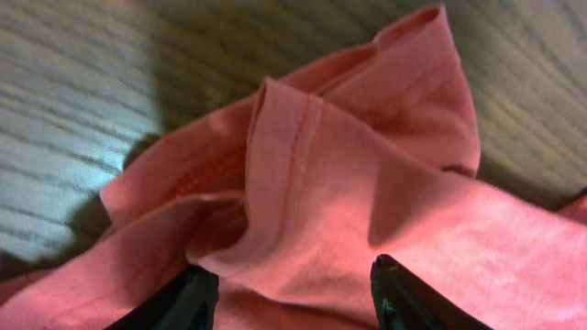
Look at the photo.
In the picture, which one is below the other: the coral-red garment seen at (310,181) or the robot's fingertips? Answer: the robot's fingertips
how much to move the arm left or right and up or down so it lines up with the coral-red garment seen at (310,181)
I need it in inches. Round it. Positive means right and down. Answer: 0, -1
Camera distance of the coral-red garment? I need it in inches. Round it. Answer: 4
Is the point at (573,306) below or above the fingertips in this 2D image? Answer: below
